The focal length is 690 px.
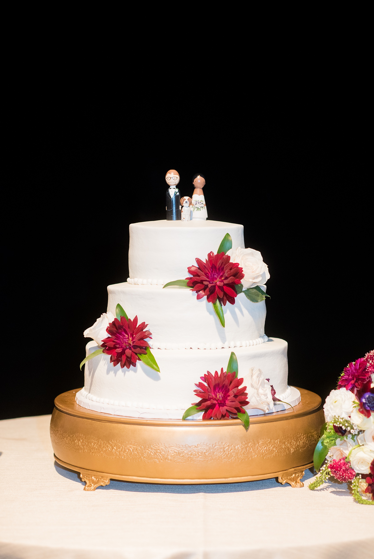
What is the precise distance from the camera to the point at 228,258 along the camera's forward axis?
3.40 m

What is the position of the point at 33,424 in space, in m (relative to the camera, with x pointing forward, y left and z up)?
(4.71, 1.05, -0.99)

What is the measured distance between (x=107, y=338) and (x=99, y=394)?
12.6 inches

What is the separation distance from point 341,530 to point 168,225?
66.6 inches

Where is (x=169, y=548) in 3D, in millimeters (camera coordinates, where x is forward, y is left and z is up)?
(2623, 67, -1021)

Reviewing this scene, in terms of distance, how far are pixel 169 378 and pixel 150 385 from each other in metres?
0.11

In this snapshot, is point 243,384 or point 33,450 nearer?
point 243,384

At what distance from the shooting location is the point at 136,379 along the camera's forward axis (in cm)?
336

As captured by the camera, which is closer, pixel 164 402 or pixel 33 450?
pixel 164 402

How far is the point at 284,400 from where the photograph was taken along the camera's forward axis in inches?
141

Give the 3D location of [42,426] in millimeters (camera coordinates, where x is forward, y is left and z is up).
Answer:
(4680, 979, -994)

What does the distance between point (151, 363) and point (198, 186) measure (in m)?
1.09

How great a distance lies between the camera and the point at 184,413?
3227 millimetres

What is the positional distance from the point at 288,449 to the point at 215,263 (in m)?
0.96

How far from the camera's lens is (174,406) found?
330 cm

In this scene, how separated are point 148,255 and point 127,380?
26.1 inches

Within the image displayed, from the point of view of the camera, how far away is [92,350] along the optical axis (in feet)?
11.8

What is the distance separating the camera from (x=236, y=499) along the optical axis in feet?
10.4

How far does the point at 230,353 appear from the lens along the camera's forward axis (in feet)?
11.0

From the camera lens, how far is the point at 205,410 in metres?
3.25

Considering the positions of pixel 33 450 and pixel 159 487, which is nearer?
pixel 159 487
